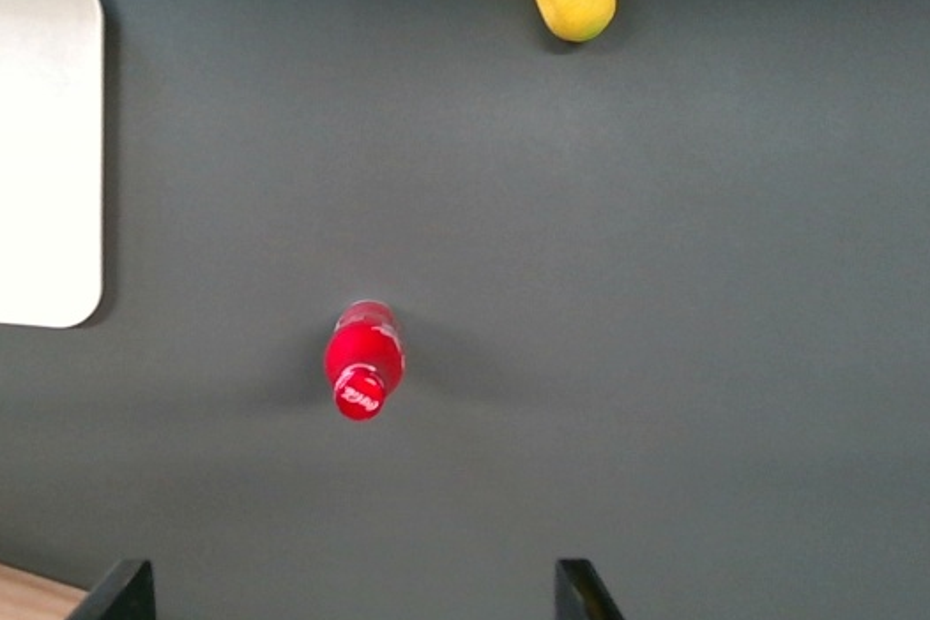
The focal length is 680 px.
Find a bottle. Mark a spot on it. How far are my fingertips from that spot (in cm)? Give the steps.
Where the fingertips would meet: pixel (347, 572), depth ≈ 15.5 cm
Bottle: pixel (365, 362), depth ≈ 37.6 cm
Ahead = object depth - fingertip depth = 37.6 - 15.5 = 22.1 cm
Right of the fingertips ≈ -0.4 cm
Down from the fingertips ≈ -4.0 cm
Total distance = sqrt(ahead^2 + right^2 + down^2) = sqrt(22.1^2 + (-0.4)^2 + (-4.0)^2) = 22.5 cm
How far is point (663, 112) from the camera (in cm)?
51.5
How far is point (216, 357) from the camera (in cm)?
54.7
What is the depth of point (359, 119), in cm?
51.4
